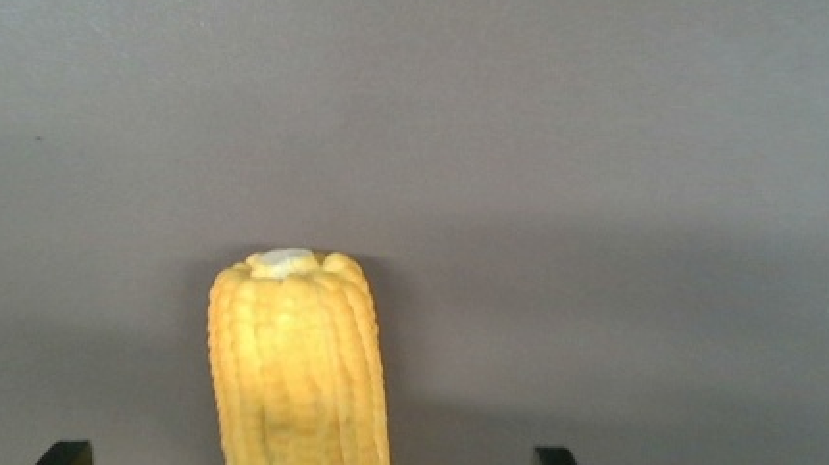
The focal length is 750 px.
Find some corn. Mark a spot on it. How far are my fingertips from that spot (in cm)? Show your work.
Where the fingertips would meet: pixel (319, 463), depth ≈ 16.4 cm
Corn: pixel (293, 316), depth ≈ 20.8 cm
Ahead = object depth - fingertip depth = 20.8 - 16.4 = 4.4 cm
Right of the fingertips ≈ -1.0 cm
Down from the fingertips ≈ -2.5 cm
Straight-line distance = √(ahead² + right² + down²) = √(4.4² + (-1.0)² + (-2.5)²) = 5.2 cm
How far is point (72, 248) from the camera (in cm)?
25.3
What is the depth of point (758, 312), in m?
0.248
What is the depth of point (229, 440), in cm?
21.9
